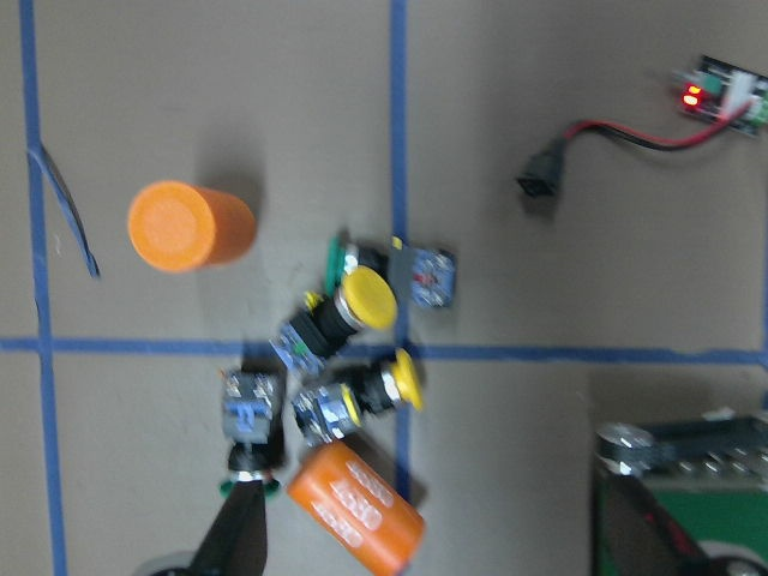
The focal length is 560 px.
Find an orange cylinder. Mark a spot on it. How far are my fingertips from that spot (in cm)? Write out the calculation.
Where the fingertips would meet: pixel (430, 489), depth ≈ 16.0 cm
Orange cylinder: pixel (334, 486), depth ≈ 33.5 cm
Forward = object depth − fingertip depth = 33.5 − 16.0 = 17.5 cm
Right of the fingertips ≈ -4.4 cm
Down from the fingertips ≈ 6.1 cm
Total distance = √(forward² + right² + down²) = √(17.5² + (-4.4)² + 6.1²) = 19.0 cm
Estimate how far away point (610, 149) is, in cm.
35.0
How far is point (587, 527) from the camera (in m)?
0.374
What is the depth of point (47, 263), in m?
0.369
